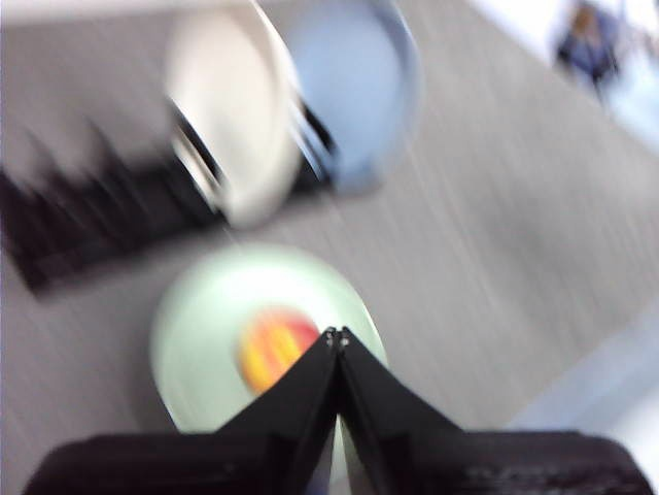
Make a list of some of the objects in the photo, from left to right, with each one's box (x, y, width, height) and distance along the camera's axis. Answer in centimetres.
1. light green plate: [150, 244, 236, 188], 43.6 cm
2. white plate: [168, 1, 132, 227], 50.2 cm
3. red and yellow apple: [238, 308, 81, 86], 37.3 cm
4. blue plate: [287, 0, 132, 192], 55.8 cm

